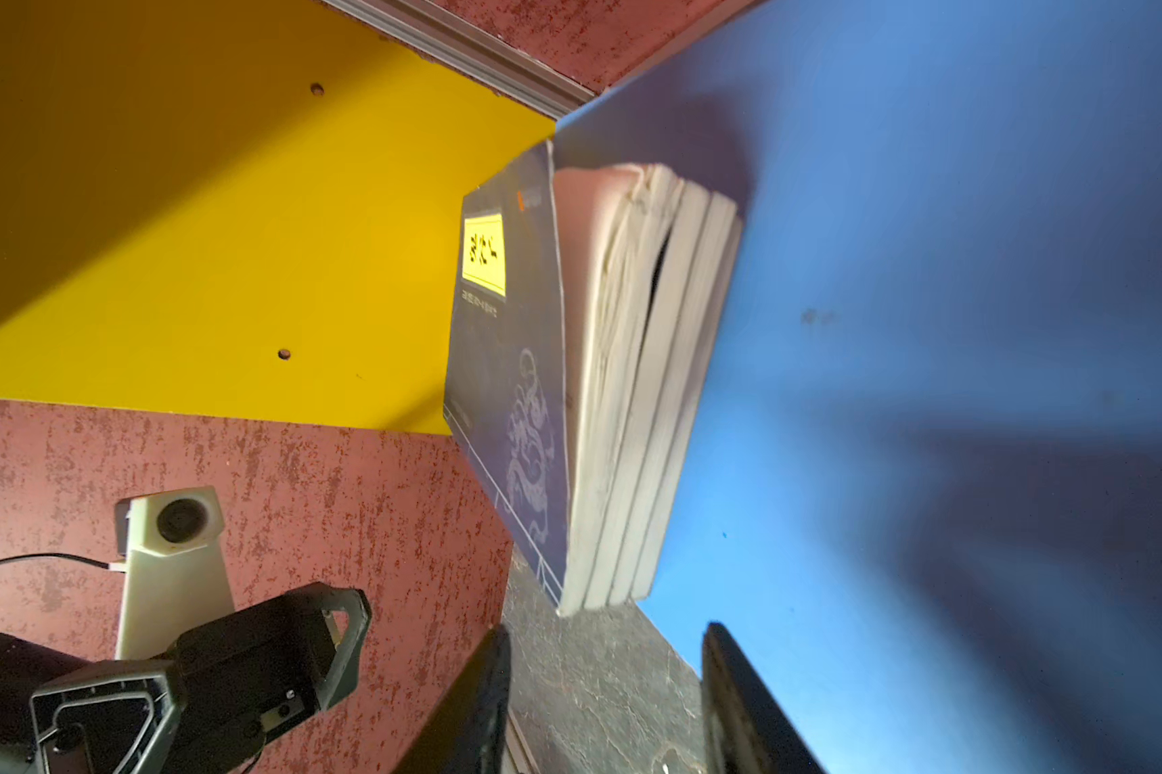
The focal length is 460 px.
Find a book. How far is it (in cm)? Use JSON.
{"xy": [598, 255], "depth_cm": 11.9}
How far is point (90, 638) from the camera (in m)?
0.465
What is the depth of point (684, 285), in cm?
13.6
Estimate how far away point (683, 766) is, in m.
0.324
